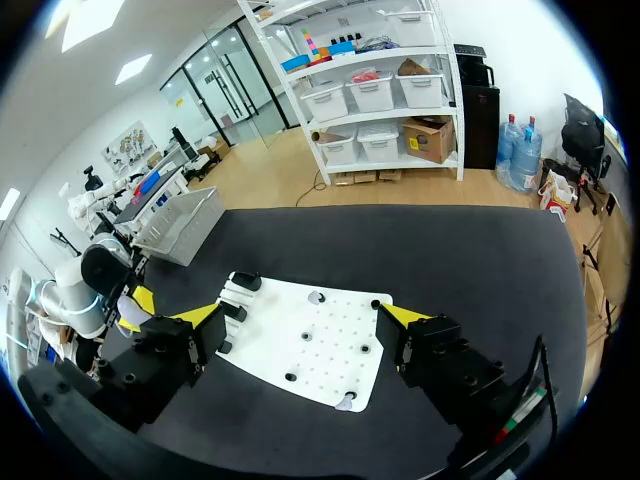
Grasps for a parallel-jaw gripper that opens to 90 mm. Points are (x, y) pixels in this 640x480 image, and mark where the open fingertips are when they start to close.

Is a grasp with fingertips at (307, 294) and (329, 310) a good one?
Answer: Yes

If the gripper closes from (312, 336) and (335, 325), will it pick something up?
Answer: No

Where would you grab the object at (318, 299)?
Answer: [[313, 313], [322, 289]]

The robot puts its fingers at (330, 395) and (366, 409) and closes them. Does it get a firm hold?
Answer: Yes

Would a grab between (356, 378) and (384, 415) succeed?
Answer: No

